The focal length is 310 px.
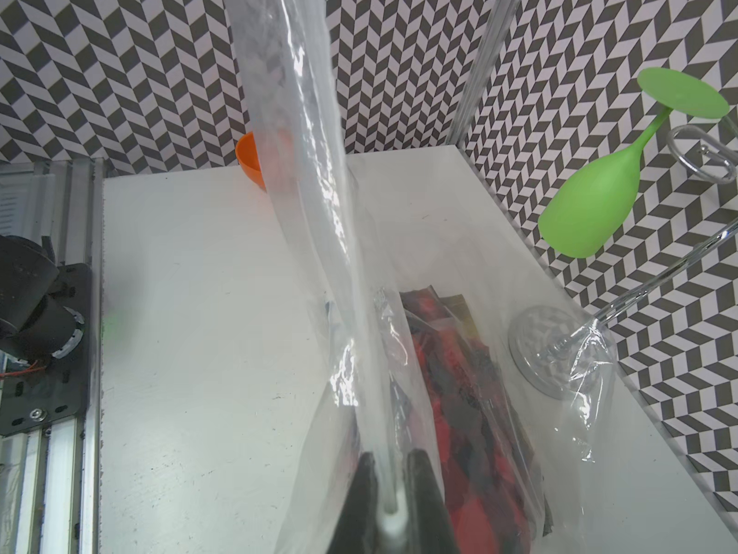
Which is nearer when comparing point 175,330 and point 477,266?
point 175,330

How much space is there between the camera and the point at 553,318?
552 mm

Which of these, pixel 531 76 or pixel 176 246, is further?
pixel 531 76

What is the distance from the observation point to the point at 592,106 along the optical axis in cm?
49.8

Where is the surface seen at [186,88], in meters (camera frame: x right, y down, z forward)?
(-0.298, -0.285, 0.503)

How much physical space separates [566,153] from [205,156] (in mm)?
660

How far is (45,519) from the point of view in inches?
11.26

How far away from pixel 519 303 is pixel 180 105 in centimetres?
67.0

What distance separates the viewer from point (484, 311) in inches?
21.28

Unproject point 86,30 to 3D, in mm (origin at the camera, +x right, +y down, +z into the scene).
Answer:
(-379, -306, 412)

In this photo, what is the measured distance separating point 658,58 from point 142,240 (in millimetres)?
750

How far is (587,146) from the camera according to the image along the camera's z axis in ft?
1.697

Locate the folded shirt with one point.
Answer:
(449, 374)

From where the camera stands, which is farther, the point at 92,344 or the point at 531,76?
the point at 531,76

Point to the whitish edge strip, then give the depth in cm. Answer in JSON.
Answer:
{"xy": [384, 471], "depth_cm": 7.8}

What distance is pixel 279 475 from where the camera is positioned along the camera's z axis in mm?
346

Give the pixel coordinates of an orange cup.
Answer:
(251, 158)

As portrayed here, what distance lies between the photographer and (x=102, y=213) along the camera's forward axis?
1.534ft

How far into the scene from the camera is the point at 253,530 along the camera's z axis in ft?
1.035

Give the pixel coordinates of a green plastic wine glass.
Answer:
[589,210]

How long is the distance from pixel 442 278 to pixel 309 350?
0.267 m
